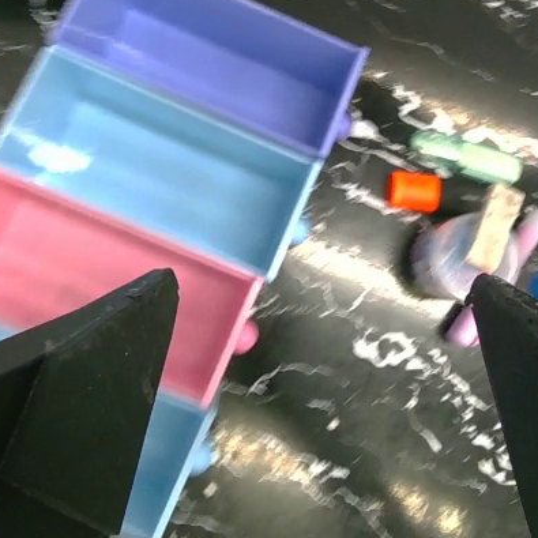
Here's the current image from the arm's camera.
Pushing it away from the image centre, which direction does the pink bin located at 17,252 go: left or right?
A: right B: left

B

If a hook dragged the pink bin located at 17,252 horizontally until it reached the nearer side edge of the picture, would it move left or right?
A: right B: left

B

